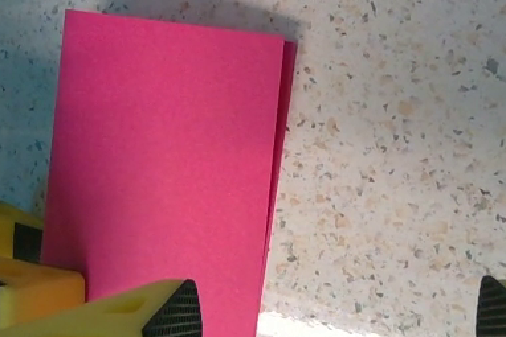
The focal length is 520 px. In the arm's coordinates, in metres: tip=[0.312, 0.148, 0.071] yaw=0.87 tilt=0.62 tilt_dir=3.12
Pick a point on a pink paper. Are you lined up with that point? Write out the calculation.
Pink paper: at (168, 128)
Where the gripper would land, going straight down: (428, 234)
Offset right in the picture ≈ -0.083 m
Offset up in the picture ≈ 0.030 m
Picture right, in the arm's axes = (cos(yaw), sin(yaw)) = (cos(0.87), sin(0.87)) = (0.645, 0.764)
Picture up, in the arm's axes = (-sin(yaw), cos(yaw)) = (-0.764, 0.645)
Move = offset right · picture right + offset up · picture up = -0.083 · (0.645, 0.764) + 0.030 · (-0.764, 0.645) = (-0.076, -0.044) m
Goal = tip + move = (0.312, 0.148) + (-0.076, -0.044) = (0.236, 0.104) m
Length of the move = √((-0.076)² + (-0.044)²) = 0.088 m
Lined up (within 0.02 m)? 0.088 ≥ 0.02, so no
